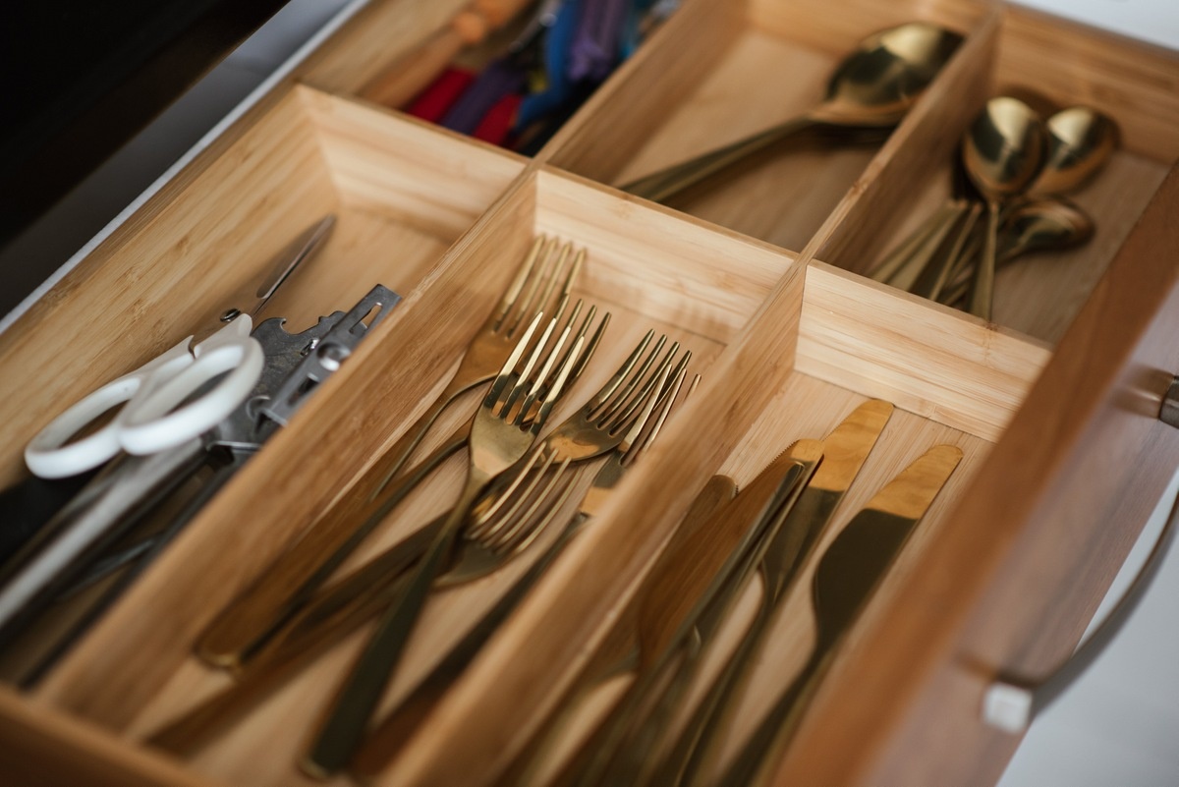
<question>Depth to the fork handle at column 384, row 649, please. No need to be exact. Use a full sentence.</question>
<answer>From where the picture was taken, the fork handle at column 384, row 649 is about 595 mm away.</answer>
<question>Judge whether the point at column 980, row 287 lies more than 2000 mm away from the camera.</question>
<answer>no</answer>
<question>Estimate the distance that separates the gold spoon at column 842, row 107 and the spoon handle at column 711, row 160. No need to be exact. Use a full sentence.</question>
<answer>Measured point to point, the gold spoon at column 842, row 107 and the spoon handle at column 711, row 160 are 79 mm apart.</answer>
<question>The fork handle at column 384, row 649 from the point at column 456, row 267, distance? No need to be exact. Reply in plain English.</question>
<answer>Straight-line distance, the fork handle at column 384, row 649 to the point at column 456, row 267: 157 mm.</answer>
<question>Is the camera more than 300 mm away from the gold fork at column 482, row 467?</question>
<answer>yes</answer>
